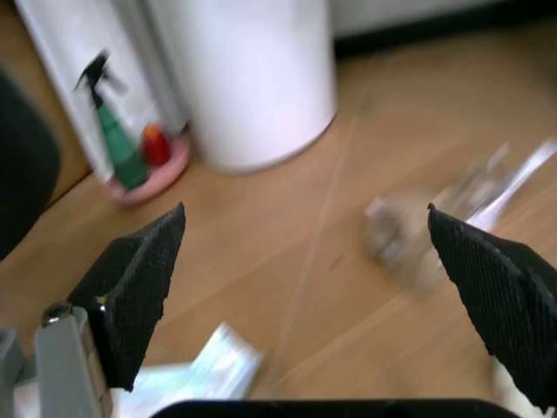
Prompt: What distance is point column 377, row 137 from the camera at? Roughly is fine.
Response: Around 54 centimeters

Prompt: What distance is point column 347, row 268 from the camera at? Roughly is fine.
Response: Around 36 centimeters

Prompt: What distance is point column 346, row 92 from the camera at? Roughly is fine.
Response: Around 72 centimeters

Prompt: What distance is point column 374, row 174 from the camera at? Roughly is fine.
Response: Around 47 centimeters

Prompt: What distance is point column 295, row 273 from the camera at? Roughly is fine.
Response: Around 38 centimeters

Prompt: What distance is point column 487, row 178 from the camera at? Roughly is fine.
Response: Around 32 centimeters

